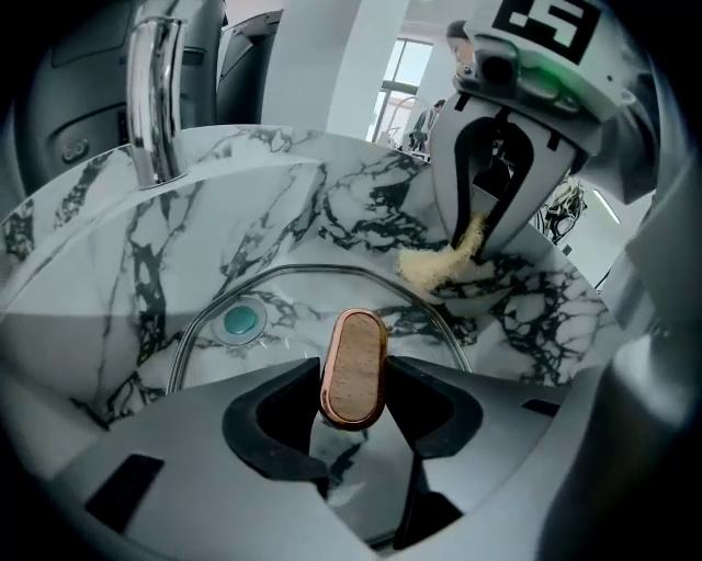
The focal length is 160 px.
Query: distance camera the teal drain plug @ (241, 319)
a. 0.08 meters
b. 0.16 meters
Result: b
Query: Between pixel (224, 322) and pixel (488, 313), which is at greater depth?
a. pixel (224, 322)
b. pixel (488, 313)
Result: b
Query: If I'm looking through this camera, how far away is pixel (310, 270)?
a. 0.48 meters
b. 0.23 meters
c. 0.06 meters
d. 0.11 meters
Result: b
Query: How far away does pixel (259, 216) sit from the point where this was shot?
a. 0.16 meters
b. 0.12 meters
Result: a
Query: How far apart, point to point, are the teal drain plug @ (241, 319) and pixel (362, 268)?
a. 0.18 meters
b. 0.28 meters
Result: a
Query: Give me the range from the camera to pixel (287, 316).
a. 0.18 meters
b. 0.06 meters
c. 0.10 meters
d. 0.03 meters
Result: a
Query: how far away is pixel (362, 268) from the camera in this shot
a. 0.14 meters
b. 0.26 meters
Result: b
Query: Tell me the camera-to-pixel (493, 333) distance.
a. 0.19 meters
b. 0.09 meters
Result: a
